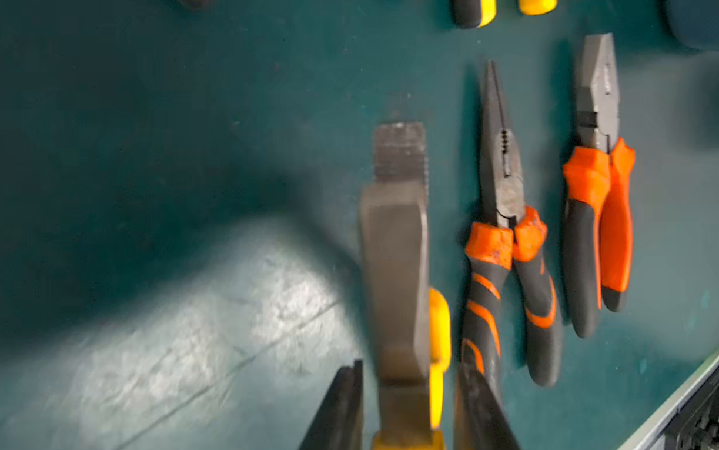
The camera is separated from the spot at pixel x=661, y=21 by 22.1 centimeters.
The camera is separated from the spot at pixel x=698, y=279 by 32.2 centimeters.
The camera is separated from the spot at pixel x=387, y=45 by 14.1 centimeters.
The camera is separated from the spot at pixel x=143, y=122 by 11.5 centimeters.
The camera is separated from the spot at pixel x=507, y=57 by 16.9 centimeters.
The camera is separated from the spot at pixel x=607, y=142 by 19.5 centimeters.
